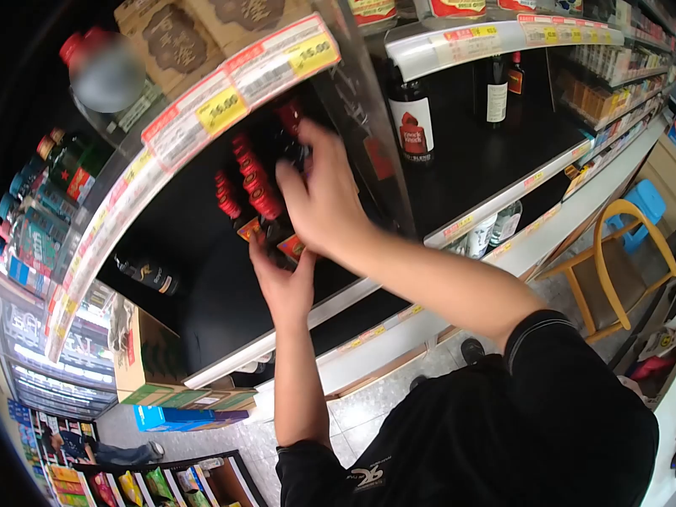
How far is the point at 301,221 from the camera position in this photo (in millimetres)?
245

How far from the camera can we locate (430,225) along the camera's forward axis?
0.580 m

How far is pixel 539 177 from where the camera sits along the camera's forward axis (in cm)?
37.9

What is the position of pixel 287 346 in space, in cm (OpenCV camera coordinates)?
(-7.4, 13.1, 34.8)

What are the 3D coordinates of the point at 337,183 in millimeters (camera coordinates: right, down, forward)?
(-1, -68, 246)

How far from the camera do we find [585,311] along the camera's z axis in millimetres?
757

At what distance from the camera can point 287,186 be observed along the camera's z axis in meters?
0.250

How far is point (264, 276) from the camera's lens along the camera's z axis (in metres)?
0.365

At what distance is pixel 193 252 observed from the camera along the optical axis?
0.568m

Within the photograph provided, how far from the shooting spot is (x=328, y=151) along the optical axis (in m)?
0.250

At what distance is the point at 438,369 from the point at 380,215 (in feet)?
3.857

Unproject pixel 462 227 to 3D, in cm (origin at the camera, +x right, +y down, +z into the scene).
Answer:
(21.4, -4.6, 40.9)

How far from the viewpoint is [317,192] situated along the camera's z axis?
0.242 meters
